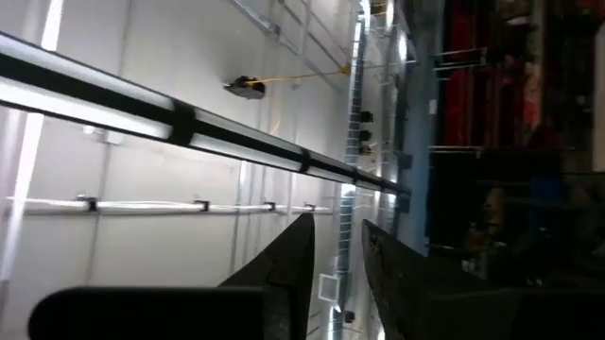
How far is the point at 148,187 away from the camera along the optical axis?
6.708ft

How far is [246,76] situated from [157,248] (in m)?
1.48

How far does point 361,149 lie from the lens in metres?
4.57

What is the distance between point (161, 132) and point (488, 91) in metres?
4.12

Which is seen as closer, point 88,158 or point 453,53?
point 88,158

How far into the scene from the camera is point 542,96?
251.9 cm

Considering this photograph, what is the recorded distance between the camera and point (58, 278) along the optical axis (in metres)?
1.63

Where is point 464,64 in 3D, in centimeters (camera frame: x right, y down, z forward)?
(222.3, -148.9, 417.5)

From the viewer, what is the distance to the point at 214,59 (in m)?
2.42

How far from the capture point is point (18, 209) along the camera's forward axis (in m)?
1.43

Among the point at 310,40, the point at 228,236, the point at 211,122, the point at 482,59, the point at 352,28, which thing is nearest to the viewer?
the point at 211,122

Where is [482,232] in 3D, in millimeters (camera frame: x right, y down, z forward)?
(1798, 601, 3041)

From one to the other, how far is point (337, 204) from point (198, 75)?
2.48 metres

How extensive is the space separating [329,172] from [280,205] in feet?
2.66

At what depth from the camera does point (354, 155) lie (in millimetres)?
4183

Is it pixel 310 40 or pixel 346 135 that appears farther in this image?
pixel 346 135

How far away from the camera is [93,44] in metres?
1.70

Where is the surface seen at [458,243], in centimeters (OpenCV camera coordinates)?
(204.9, 92.5, 399.7)

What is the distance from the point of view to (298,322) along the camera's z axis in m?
0.07

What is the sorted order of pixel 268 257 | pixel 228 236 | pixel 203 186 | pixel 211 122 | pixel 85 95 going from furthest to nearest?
1. pixel 228 236
2. pixel 203 186
3. pixel 211 122
4. pixel 85 95
5. pixel 268 257

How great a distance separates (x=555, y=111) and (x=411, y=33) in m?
2.94

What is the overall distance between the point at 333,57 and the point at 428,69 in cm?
156.8
